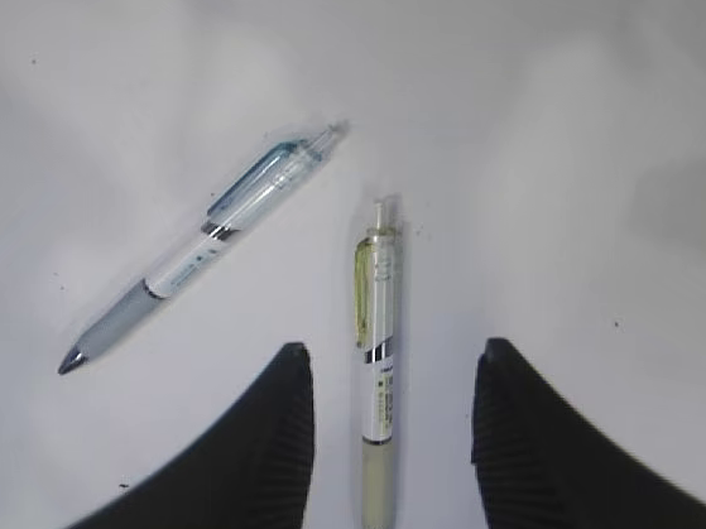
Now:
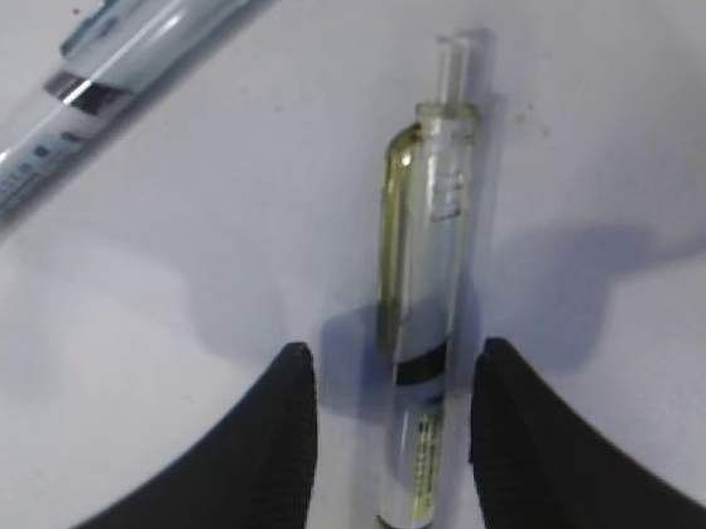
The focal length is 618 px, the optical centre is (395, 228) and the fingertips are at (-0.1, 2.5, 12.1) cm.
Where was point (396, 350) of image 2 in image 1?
[364, 345]
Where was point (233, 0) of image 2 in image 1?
[283, 190]
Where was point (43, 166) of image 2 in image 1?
[199, 264]
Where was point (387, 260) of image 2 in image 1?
[359, 301]
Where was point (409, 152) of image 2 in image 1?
[365, 250]
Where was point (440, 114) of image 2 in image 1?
[377, 233]
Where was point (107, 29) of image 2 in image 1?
[229, 204]
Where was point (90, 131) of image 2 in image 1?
[221, 248]
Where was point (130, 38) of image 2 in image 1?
[239, 207]
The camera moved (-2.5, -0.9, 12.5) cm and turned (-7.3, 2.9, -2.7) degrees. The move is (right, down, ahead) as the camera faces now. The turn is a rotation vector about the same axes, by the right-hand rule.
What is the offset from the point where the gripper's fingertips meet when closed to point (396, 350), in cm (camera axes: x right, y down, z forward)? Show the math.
Same point in image 1: (364, 345)
Lens distortion: small
Corrected for the turn = (364, 345) rotated by (7.3, -2.9, 2.7) degrees = (330, 263)
Disparity in y = 263 - 350 = -87 px
Pixels from centre = 263 - 228 = 35 px
Depth = (focal length * move down - pixels from centre * move ahead) / disparity = (618 * (-0.9) - 35 * 12.5) / (-87) = (-556.2 - 437.5) / (-87) = -993.7 / (-87) = 11.4 cm
Right of the camera = (x - centre x) * depth / focal length = (396 - 395) * 11.4 / 618 = 0.0 cm
Down from the camera = (y - centre y) * depth / focal length = (350 - 228) * 11.4 / 618 = 2.3 cm
Offset = (right, down, depth) - fingertips = (0.0, 2.3, 11.4) - (-0.1, 2.5, 12.1) = (0.1, -0.2, -0.7) cm
Between the fingers? yes
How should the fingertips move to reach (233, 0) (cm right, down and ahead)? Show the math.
Same point in image 1: (283, 190)
Lens distortion: small
Corrected for the turn = (283, 190) rotated by (7.3, -2.9, 2.7) degrees = (252, 103)
Disparity in y = 103 - 0 = 103 px
Pixels from centre = 103 - 228 = -125 px
Depth = (focal length * move down - pixels from centre * move ahead) / disparity = (618 * (-0.9) - (-125) * 12.5) / 103 = (-556.2 - (-1562.5)) / 103 = 1006.3 / 103 = 9.8 cm
Right of the camera = (x - centre x) * depth / focal length = (233 - 395) * 9.8 / 618 = -2.6 cm
Down from the camera = (y - centre y) * depth / focal length = (0 - 228) * 9.8 / 618 = -3.6 cm
Offset = (right, down, depth) - fingertips = (-2.6, -3.6, 9.8) - (-0.1, 2.5, 12.1) = (-2.5, -6.1, -2.3) cm
Between the fingers? no
